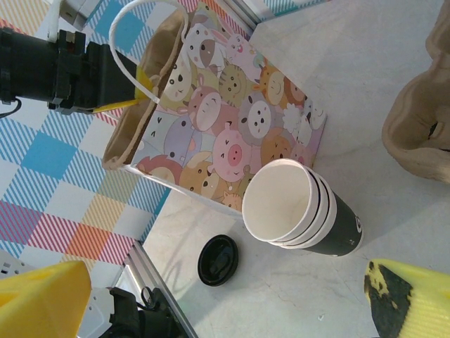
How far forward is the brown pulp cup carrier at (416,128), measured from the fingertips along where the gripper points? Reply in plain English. That'd be 213 millimetres.
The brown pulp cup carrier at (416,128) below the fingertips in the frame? No.
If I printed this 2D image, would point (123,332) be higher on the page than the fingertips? No.
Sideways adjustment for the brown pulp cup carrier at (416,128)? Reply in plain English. Around 204 millimetres right.
